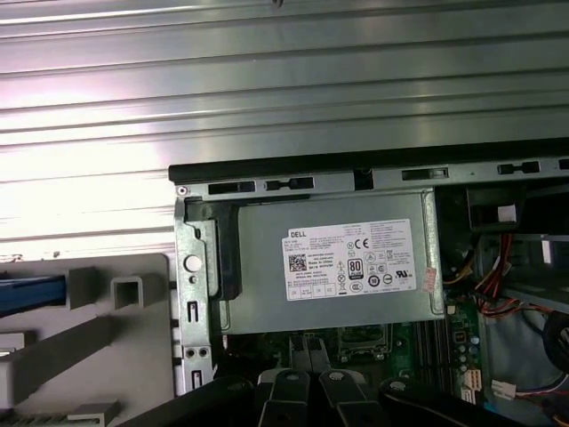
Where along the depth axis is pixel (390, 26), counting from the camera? about 38.0 centimeters
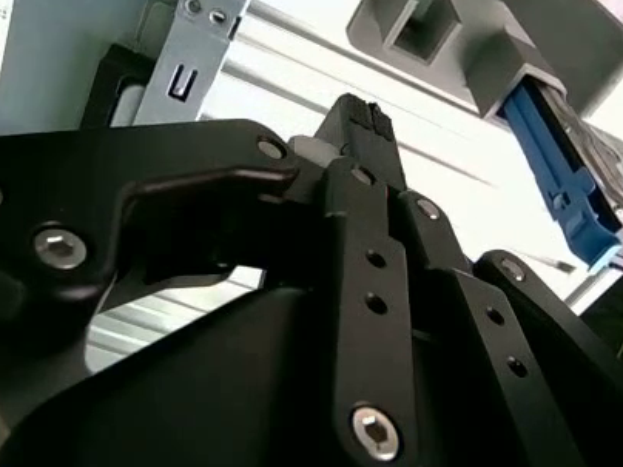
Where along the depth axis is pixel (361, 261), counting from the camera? about 9.3 centimeters
